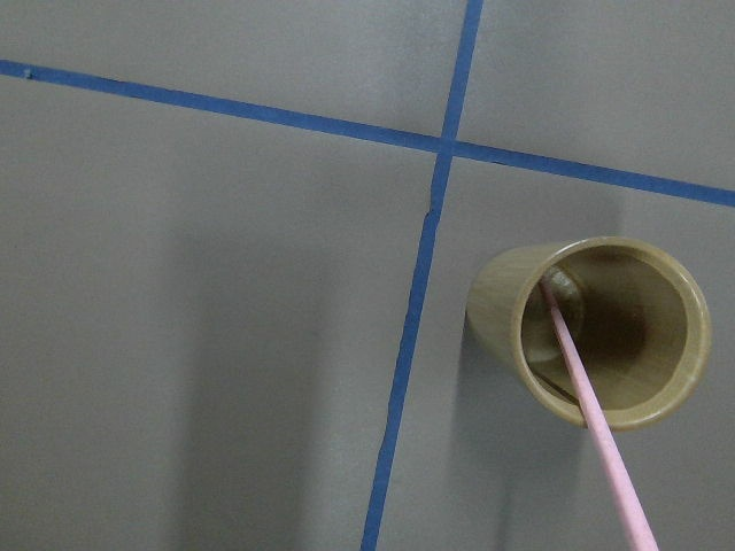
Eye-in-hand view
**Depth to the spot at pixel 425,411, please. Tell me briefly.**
13.9 inches, roughly.

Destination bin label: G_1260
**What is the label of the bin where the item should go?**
The item should go in the bin labelled G_1260.

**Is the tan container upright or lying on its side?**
Upright

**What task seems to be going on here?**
Putting a pink stick into or out of a container

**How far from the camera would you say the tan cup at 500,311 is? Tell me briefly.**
Close to 9.8 inches.

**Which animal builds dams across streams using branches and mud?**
The beaver

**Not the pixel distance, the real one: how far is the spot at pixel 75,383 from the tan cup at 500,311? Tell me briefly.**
Approximately 11.4 inches.

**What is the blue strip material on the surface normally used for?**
Masking or marking off areas

